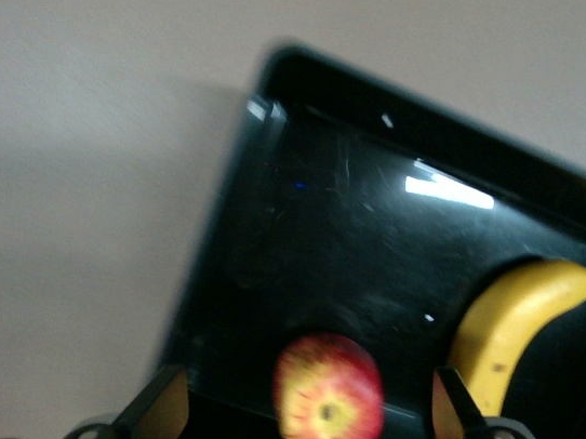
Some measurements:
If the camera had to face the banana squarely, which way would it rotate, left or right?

right

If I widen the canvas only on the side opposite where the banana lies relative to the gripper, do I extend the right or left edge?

left

